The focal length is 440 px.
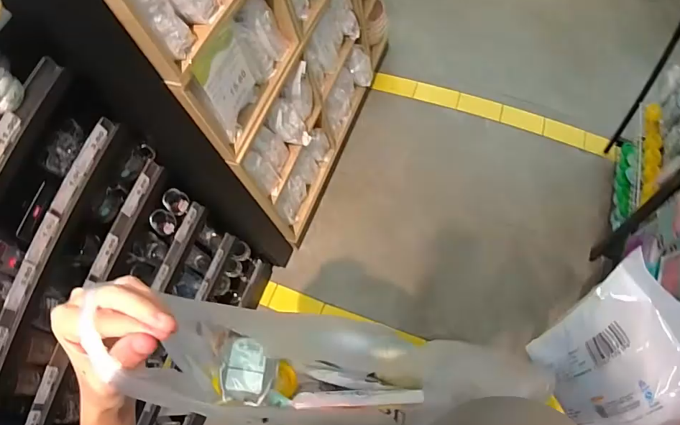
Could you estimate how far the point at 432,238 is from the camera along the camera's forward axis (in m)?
1.763

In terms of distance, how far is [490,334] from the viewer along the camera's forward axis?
1.482 m

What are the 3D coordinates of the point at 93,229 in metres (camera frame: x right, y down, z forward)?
(-0.488, 0.036, 0.784)

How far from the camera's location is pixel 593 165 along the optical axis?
1813mm

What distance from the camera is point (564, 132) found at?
73.75 inches

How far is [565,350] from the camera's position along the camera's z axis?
0.425 m

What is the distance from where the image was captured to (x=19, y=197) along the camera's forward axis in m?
0.598

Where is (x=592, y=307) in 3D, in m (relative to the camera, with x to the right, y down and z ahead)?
(0.235, 0.087, 0.353)

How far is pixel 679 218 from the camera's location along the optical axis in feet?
2.955

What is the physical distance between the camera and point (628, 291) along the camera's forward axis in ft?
1.077

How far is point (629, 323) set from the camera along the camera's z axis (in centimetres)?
32.8

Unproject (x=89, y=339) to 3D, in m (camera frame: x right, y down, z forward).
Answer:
(-0.149, 0.078, 0.227)
